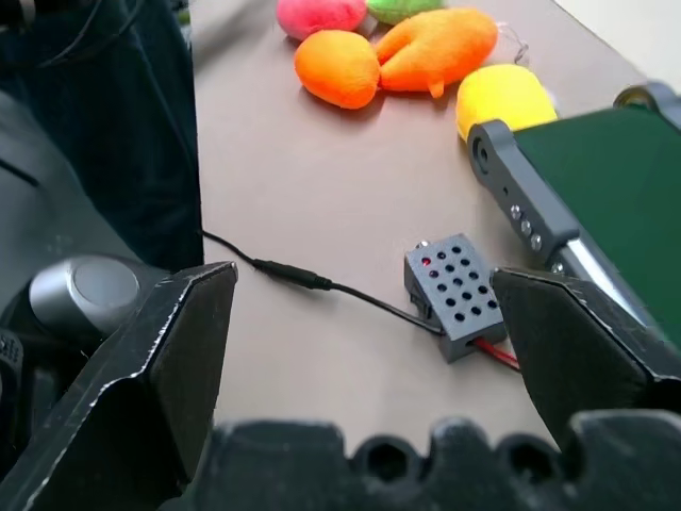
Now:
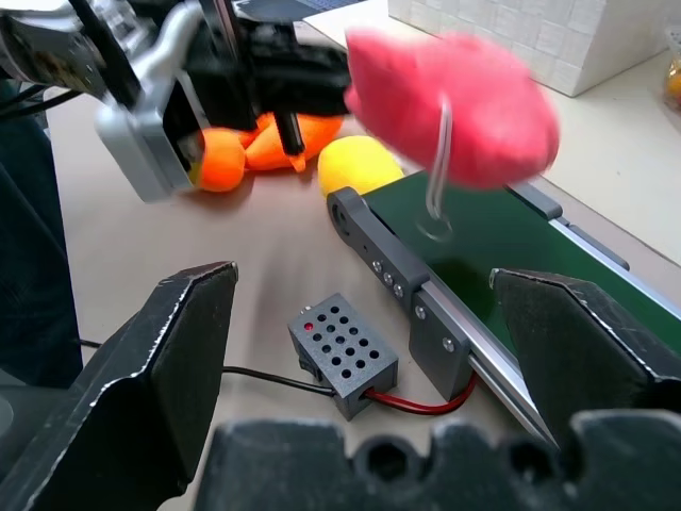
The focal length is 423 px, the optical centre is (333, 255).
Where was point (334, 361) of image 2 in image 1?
[448, 302]
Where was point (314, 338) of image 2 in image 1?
[430, 274]
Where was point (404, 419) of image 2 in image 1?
[506, 374]
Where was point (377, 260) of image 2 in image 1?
[517, 205]
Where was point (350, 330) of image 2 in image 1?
[470, 274]
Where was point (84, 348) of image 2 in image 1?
[206, 239]
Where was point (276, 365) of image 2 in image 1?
[385, 291]
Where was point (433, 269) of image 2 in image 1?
[584, 226]
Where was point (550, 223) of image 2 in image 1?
out of view
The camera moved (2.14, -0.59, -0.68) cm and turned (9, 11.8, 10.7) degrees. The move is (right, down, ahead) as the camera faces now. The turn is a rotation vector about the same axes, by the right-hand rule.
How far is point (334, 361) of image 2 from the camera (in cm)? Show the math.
Match in image 1: (448, 302)
Lens distortion: small
Without the rotation = (448, 302) rotated by (-9, -11.8, -10.7) degrees = (373, 354)
Parallax in x = 373 - 334 = 39 px
Pixels from centre = 373 - 333 = 40 px
Depth = (focal length × move right - pixels from centre × move ahead) / parallax = (423 × 2.14 - 40 × (-0.68)) / 39 = (905.22 - (-27.2)) / 39 = 932.42 / 39 = 23.9 cm
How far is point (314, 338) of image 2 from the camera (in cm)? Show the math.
Match in image 1: (430, 274)
Lens distortion: small
Without the rotation = (430, 274) rotated by (-9, -11.8, -10.7) degrees = (350, 330)
Parallax in x = 350 - 314 = 36 px
Pixels from centre = 350 - 333 = 17 px
Depth = (focal length × move right - pixels from centre × move ahead) / parallax = (423 × 2.14 - 17 × (-0.68)) / 36 = (905.22 - (-11.56)) / 36 = 916.78 / 36 = 25.5 cm
